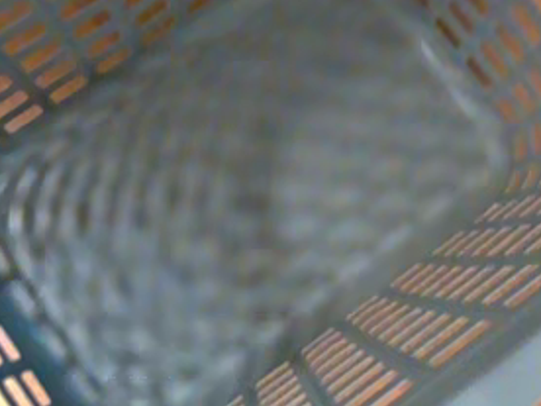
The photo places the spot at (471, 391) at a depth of 191 mm.
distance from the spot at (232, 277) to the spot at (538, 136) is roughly 227 mm
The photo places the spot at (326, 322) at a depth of 440 mm.
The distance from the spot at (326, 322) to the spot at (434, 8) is 233 mm.
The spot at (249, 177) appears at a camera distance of 455 mm.
